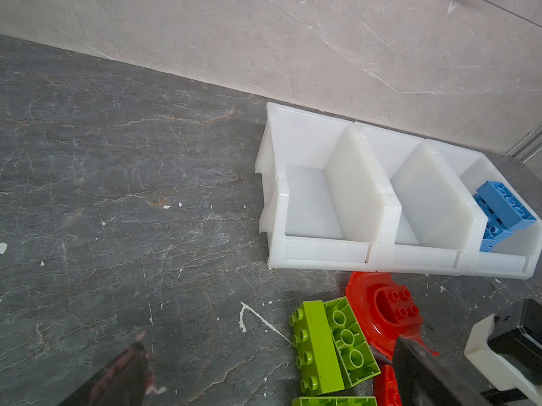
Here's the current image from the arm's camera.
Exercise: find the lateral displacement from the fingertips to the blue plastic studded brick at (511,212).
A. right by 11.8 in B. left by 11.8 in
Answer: A
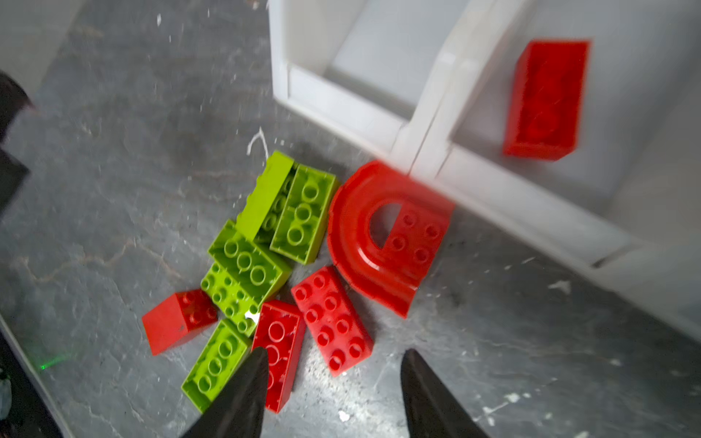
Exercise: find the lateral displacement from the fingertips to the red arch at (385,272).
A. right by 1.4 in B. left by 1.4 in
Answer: A
